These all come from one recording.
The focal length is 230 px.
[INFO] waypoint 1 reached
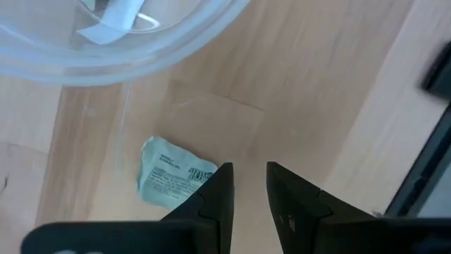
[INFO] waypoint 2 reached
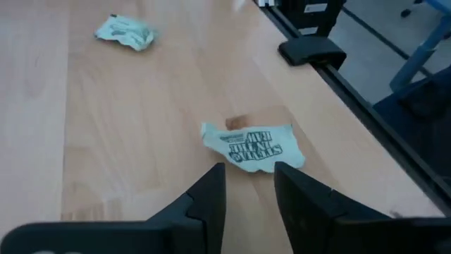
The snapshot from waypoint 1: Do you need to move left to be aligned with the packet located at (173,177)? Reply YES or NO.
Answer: YES
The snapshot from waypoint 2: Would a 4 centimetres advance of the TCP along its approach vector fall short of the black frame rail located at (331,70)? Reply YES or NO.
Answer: YES
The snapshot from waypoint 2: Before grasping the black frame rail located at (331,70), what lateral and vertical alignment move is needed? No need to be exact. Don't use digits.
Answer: Right seven centimetres; up four centimetres
